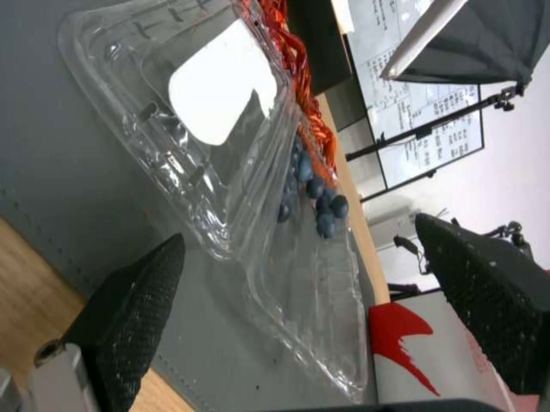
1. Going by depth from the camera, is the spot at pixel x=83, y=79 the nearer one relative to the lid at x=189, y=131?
Yes.
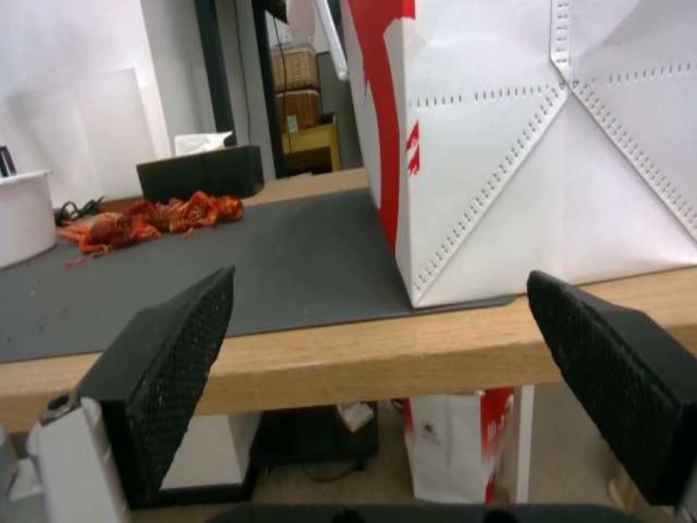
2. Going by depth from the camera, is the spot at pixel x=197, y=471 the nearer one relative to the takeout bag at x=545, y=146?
No.
